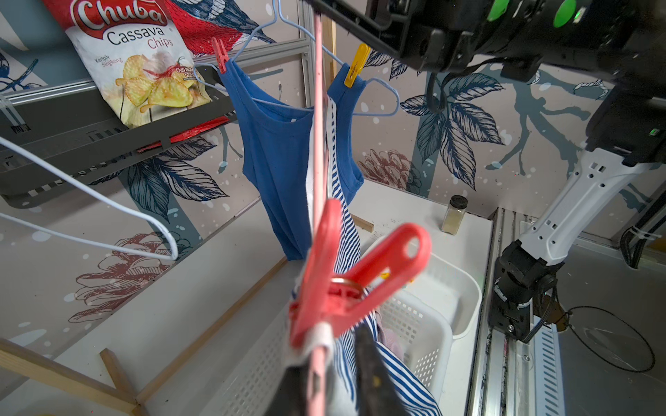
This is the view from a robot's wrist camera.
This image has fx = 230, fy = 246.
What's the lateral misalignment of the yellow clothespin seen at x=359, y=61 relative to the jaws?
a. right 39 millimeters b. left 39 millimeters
a.

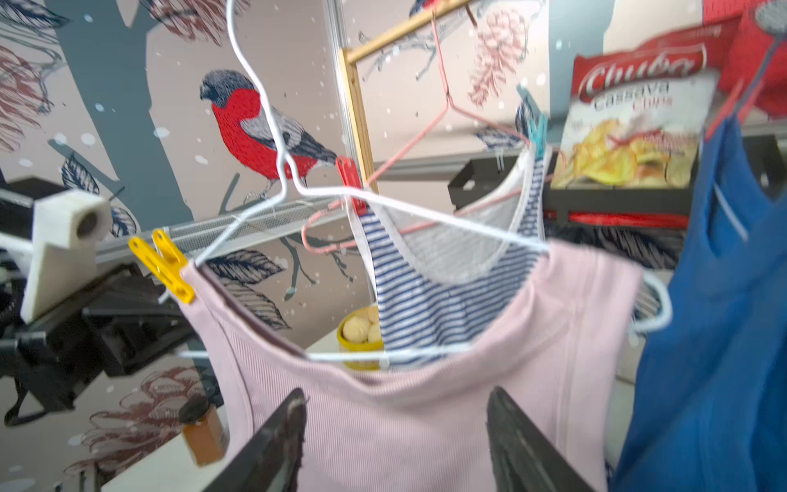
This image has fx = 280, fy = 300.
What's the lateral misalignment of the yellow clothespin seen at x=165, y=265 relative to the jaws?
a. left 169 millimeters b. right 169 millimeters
a.

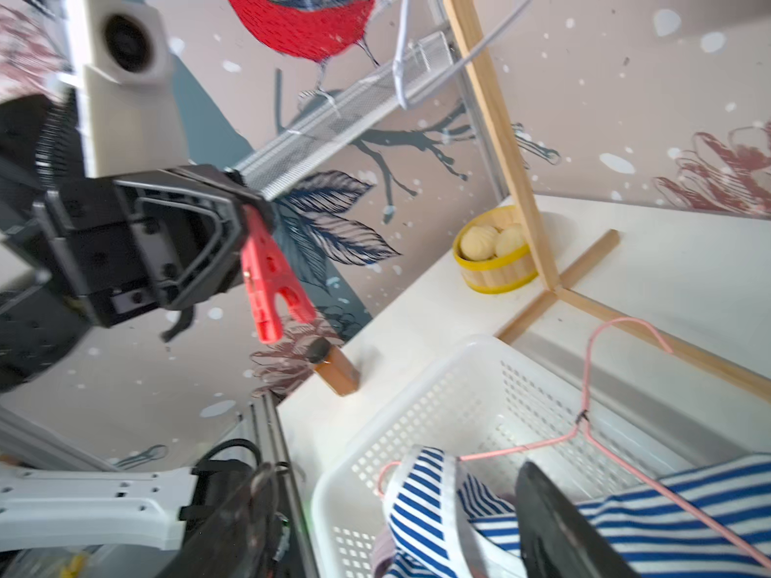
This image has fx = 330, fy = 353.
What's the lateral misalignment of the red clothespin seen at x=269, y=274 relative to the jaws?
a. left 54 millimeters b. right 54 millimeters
a.

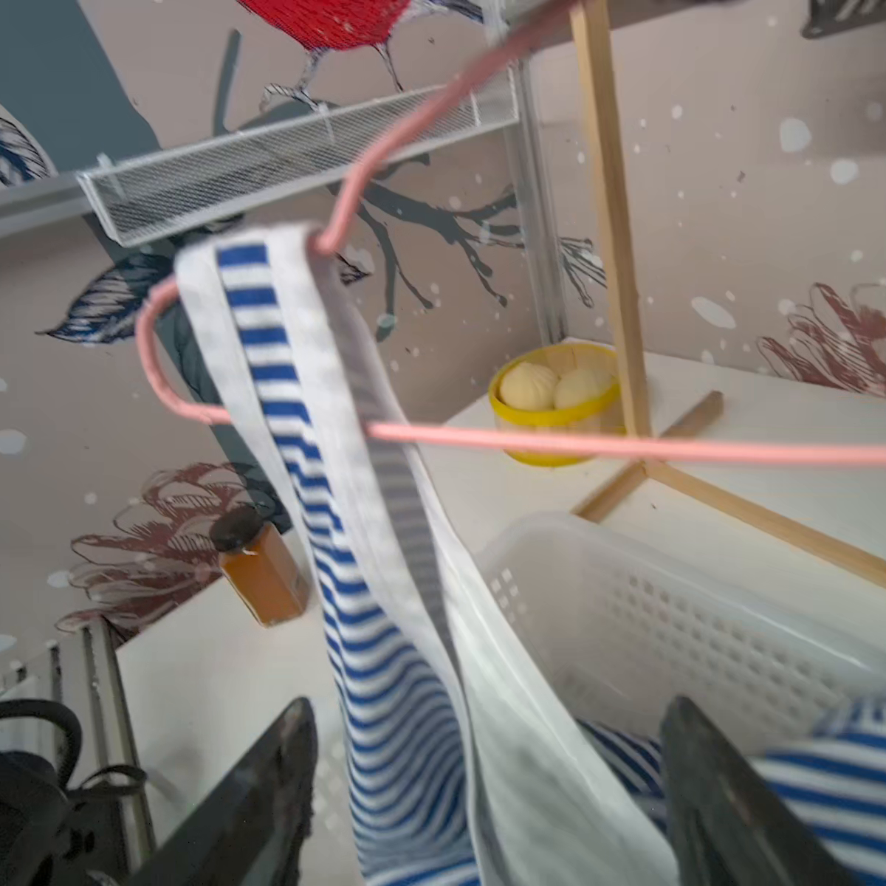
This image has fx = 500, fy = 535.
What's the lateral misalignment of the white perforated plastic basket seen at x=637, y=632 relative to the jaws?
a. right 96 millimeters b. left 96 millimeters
a.

